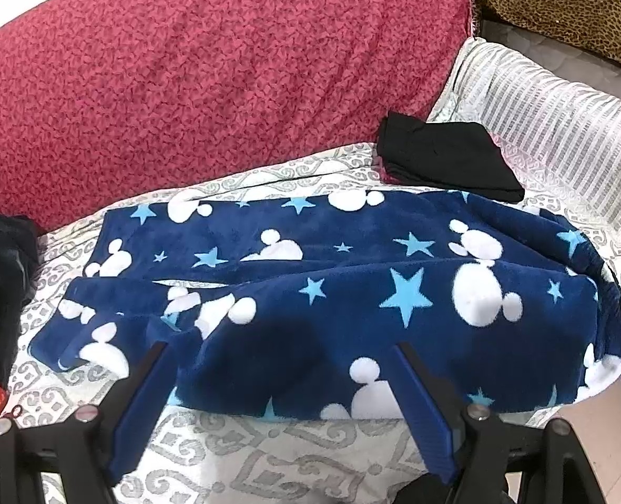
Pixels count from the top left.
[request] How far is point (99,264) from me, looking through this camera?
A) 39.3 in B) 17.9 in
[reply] B
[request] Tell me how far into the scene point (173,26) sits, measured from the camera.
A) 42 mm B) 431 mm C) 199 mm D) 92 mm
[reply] B
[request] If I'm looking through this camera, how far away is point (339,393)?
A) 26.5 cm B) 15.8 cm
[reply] A
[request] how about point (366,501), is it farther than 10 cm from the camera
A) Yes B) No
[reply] A
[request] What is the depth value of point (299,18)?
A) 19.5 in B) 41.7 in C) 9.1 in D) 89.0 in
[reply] A
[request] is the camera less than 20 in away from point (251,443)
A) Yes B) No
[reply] A
